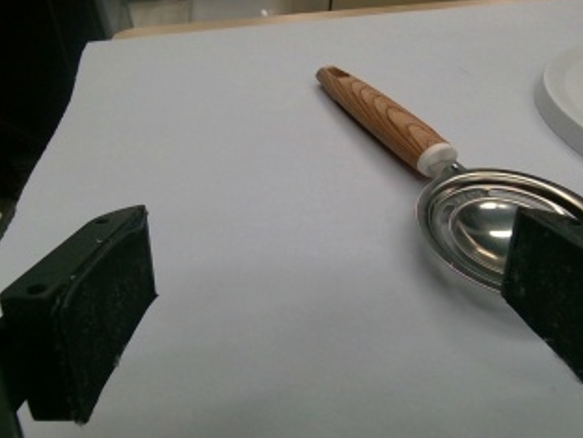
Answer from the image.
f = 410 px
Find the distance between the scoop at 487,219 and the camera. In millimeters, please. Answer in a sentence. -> The range from the camera to the scoop at 487,219 is 162 mm.
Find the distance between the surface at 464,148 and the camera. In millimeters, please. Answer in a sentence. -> The range from the camera to the surface at 464,148 is 219 mm.
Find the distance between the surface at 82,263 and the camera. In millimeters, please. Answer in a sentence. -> The range from the camera to the surface at 82,263 is 71 mm.
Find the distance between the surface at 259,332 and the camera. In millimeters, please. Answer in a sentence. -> The range from the camera to the surface at 259,332 is 141 mm.
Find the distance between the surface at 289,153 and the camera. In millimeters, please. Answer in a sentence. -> The range from the camera to the surface at 289,153 is 218 mm.
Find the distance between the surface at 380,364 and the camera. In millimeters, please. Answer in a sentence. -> The range from the camera to the surface at 380,364 is 132 mm.
